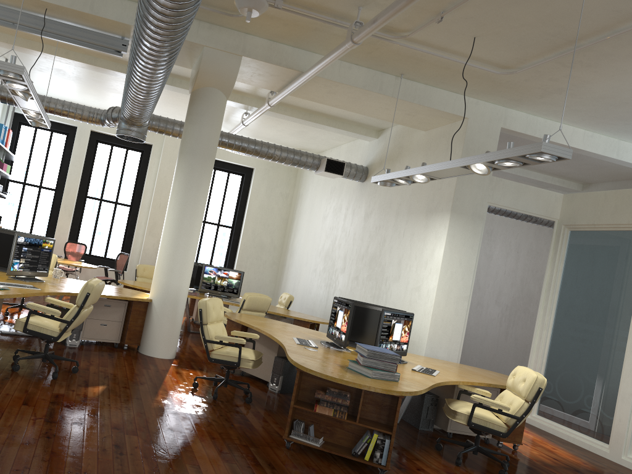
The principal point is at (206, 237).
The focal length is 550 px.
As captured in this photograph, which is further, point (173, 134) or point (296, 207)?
point (296, 207)

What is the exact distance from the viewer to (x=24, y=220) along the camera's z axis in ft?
62.6

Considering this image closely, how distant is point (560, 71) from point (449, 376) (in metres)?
3.89

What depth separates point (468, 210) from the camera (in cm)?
786

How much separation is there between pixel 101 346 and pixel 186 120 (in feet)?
10.7

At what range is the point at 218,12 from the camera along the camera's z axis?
664cm

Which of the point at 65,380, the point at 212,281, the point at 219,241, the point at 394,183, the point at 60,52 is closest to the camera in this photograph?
the point at 65,380

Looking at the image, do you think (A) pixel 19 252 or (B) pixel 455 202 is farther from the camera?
(B) pixel 455 202

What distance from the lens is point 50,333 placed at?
17.5ft

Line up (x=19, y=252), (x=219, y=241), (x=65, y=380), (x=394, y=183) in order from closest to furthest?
1. (x=65, y=380)
2. (x=19, y=252)
3. (x=394, y=183)
4. (x=219, y=241)

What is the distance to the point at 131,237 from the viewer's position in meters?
14.0

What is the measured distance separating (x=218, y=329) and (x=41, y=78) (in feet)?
25.9

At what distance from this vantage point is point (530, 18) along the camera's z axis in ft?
17.9

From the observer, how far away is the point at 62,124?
44.8 feet

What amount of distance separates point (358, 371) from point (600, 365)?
4.49 metres

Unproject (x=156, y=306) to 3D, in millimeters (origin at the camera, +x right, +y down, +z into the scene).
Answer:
(-674, 933, 7351)

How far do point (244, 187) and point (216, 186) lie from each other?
26.3ft

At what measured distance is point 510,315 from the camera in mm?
12557

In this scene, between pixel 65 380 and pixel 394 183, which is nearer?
pixel 65 380

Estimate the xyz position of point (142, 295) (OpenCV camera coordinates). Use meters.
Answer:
(-0.91, 0.82, 7.70)

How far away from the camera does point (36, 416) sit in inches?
167

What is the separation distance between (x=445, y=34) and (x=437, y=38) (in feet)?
0.47

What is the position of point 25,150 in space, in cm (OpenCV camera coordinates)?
(-625, -299, 1889)
